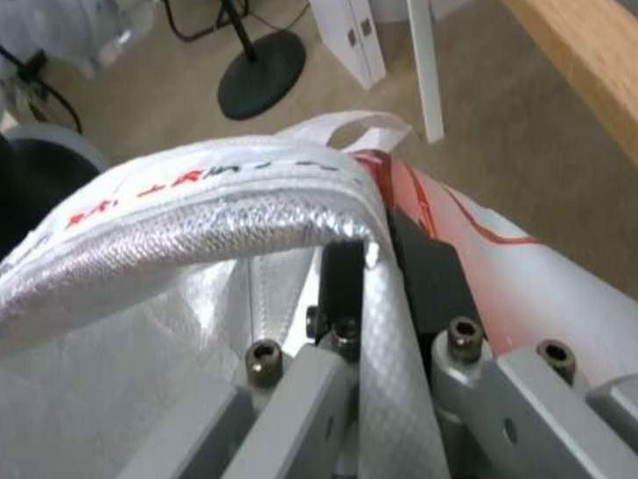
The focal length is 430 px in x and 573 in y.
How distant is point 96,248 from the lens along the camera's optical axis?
121mm

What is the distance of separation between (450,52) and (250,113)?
0.76 metres

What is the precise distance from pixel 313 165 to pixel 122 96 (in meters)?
2.34

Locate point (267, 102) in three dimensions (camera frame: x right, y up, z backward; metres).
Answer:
(-0.197, 0.392, -1.626)

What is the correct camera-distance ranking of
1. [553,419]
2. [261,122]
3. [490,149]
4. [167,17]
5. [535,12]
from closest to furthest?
[553,419], [535,12], [490,149], [261,122], [167,17]

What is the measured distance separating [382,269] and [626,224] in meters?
1.04

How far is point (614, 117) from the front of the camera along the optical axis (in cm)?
20.6

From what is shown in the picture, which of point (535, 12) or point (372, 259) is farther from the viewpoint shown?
point (535, 12)

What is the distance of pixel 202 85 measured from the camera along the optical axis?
6.290ft

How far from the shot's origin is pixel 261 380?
0.09 m

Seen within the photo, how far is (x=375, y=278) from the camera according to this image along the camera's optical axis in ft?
0.34

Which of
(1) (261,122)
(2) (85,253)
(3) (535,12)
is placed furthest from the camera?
(1) (261,122)

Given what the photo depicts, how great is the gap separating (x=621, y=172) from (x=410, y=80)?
2.244 feet

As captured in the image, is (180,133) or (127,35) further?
(180,133)

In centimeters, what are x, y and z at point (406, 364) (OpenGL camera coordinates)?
(1.9, -2.0, -9.1)

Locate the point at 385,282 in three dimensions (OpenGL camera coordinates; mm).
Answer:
(16, -8, -103)

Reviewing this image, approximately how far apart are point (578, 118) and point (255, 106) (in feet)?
3.58

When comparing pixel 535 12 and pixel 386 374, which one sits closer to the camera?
pixel 386 374

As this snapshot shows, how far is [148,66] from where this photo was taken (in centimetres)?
223.6

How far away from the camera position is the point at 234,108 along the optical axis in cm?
168.1

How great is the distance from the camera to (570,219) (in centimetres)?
96.2

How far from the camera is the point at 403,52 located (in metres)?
1.52

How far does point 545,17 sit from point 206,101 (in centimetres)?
174.3
